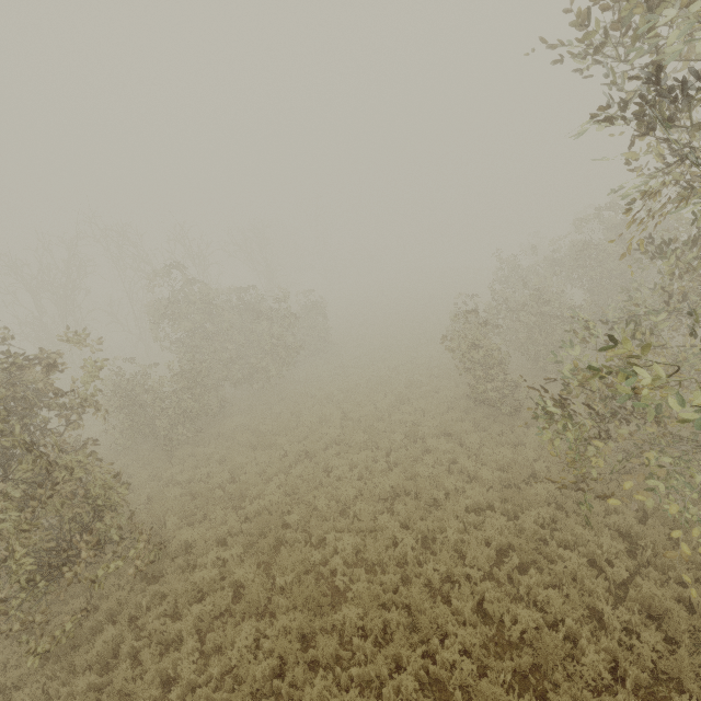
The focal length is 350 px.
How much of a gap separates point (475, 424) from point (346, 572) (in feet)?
25.0

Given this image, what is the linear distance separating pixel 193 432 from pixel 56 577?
923cm

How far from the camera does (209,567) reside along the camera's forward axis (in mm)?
8609

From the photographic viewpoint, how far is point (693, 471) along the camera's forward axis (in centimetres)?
622

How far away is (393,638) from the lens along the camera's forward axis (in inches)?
281

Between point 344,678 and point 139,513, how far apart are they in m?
8.41

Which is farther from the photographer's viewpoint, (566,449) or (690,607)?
(566,449)

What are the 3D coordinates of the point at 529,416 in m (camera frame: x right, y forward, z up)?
(6.81, 13.33, -2.52)

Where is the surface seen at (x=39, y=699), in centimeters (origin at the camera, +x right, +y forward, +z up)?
(-627, 707, -704)

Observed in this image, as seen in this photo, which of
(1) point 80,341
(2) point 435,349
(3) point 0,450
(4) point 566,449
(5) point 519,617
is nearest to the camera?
(5) point 519,617

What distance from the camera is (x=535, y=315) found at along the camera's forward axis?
16.0 metres

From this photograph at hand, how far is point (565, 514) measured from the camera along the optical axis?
9.34 metres

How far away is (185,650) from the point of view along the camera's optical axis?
7.25 meters

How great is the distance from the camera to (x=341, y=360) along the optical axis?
23.6 meters

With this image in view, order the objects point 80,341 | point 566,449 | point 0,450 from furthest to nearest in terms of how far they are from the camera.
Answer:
1. point 566,449
2. point 80,341
3. point 0,450

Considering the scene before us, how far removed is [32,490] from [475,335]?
13276mm

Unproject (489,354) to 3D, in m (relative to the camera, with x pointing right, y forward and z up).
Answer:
(5.23, 13.24, -0.14)

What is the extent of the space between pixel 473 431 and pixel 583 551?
5.34 metres

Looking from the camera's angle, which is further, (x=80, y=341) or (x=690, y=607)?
(x=80, y=341)

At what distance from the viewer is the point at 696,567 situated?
7504 millimetres

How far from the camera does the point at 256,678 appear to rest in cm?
650

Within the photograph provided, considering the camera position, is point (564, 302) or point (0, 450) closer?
point (0, 450)
